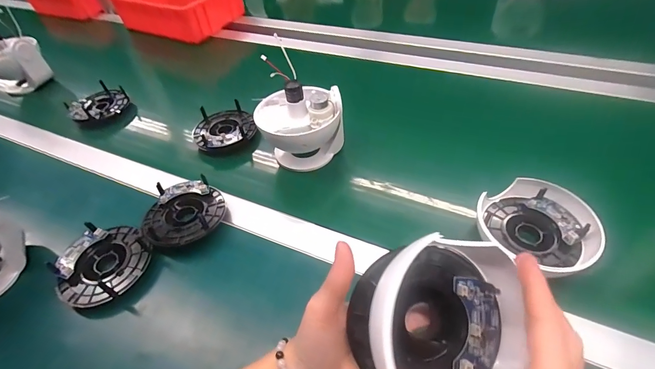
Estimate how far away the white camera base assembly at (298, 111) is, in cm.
48.9
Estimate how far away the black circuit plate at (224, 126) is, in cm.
54.5
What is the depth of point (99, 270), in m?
0.375
